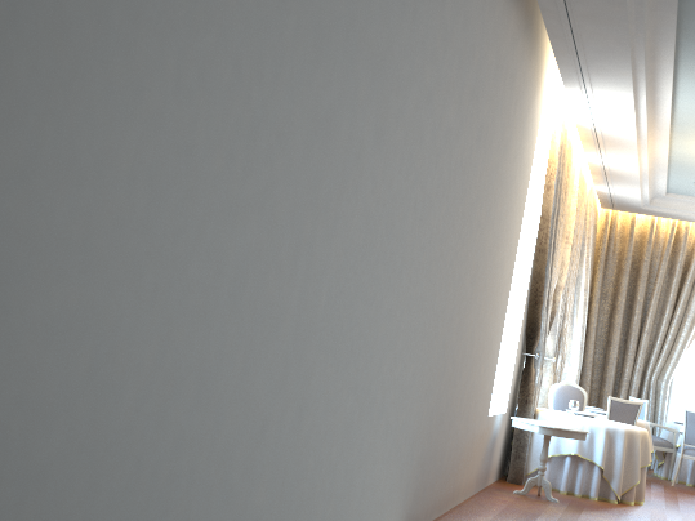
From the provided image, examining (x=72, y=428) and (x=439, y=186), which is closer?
(x=72, y=428)

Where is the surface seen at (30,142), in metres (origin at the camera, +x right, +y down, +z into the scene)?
(-0.75, -0.28, 2.77)

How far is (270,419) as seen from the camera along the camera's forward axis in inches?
190

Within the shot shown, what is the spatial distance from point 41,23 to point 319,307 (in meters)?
2.67

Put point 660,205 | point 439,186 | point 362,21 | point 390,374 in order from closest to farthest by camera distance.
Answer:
point 362,21
point 390,374
point 439,186
point 660,205

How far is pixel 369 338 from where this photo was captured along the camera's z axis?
620 centimetres

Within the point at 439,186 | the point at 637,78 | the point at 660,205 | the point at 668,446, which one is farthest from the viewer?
the point at 660,205

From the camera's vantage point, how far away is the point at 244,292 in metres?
4.29

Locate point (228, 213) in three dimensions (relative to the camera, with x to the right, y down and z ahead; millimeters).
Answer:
(-412, -165, 4019)

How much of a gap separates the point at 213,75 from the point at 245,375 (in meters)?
1.28

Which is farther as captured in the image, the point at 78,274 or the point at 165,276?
the point at 165,276

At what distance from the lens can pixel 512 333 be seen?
41.4 feet

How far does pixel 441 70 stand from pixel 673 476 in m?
11.5

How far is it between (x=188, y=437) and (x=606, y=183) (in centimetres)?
1305

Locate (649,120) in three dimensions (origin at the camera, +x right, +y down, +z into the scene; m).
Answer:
(3.32, -1.54, 12.38)

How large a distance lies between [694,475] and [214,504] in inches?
530

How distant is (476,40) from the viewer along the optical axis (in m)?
7.66

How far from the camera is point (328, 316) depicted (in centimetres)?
538

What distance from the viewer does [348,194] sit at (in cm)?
537

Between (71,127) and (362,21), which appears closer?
(71,127)

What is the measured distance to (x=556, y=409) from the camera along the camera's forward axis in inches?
565

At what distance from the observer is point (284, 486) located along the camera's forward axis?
17.0ft

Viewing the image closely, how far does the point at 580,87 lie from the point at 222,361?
296 inches
